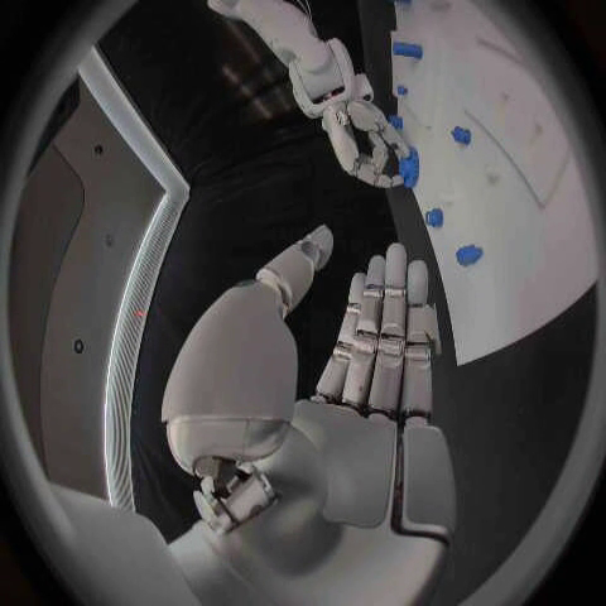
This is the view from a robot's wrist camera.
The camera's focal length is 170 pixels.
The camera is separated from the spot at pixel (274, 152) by 5 feet.
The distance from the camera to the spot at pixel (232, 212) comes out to 4 feet.
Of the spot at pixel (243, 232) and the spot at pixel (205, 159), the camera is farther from the spot at pixel (205, 159).
